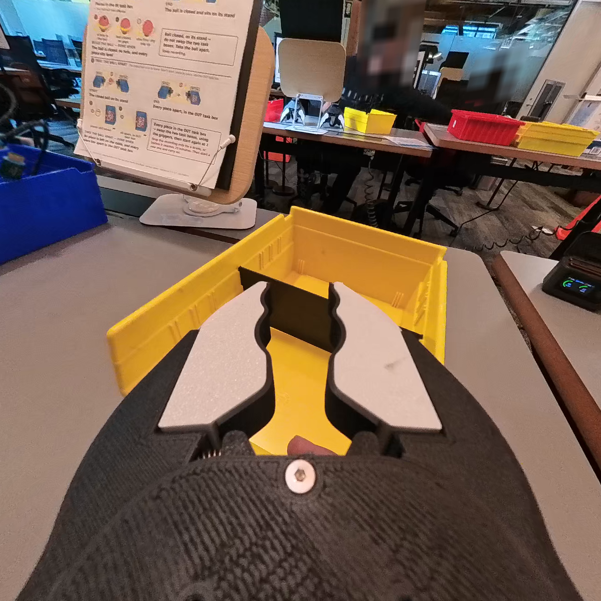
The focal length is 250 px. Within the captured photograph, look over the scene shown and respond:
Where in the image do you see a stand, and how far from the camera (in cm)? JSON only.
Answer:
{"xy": [162, 91], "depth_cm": 38.3}

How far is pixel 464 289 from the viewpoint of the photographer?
426 millimetres

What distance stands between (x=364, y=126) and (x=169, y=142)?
1513 mm

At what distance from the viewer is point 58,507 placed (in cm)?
17.8

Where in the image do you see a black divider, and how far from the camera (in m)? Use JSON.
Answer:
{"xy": [299, 312], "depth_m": 0.281}

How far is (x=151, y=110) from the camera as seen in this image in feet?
1.289

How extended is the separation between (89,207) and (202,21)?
338 mm

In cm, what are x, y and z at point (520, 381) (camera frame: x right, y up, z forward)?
(25.7, -9.5, 29.4)

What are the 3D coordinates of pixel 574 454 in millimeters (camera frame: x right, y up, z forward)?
(258, -145, 237)

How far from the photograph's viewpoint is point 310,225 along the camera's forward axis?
362 millimetres

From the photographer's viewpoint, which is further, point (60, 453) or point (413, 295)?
point (413, 295)

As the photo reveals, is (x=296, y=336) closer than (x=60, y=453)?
No

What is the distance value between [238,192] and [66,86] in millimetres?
5864

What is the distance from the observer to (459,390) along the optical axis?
0.072 m

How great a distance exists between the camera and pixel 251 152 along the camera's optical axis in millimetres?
369

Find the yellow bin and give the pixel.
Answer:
[195, 318]

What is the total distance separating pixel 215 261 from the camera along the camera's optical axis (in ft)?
0.802

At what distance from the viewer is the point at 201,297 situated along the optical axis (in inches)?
9.41

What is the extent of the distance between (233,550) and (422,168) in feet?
7.451

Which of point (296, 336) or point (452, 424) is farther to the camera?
point (296, 336)
